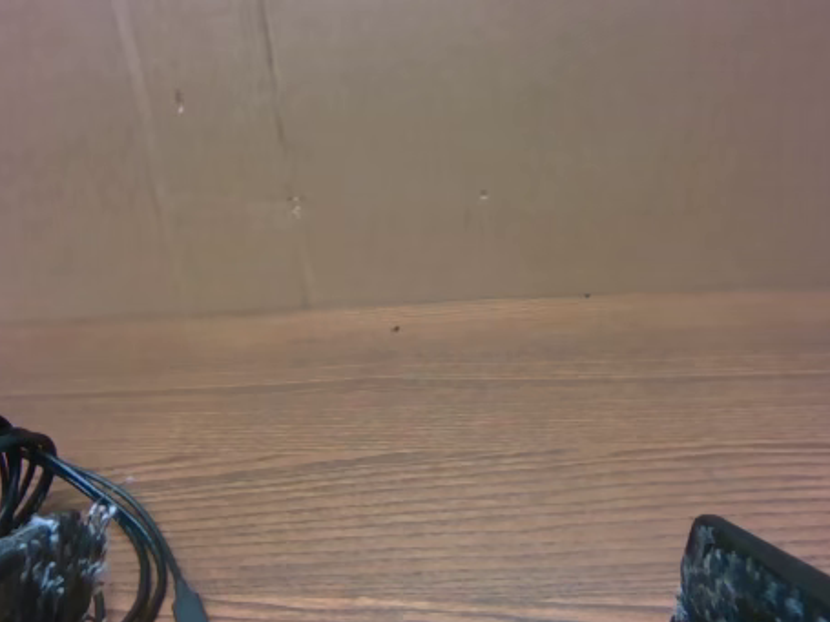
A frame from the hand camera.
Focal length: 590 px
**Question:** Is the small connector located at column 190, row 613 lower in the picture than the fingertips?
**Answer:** yes

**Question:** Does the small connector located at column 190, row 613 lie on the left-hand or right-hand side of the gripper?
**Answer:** left

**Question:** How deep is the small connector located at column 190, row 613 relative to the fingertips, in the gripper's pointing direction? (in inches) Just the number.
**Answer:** 5.5

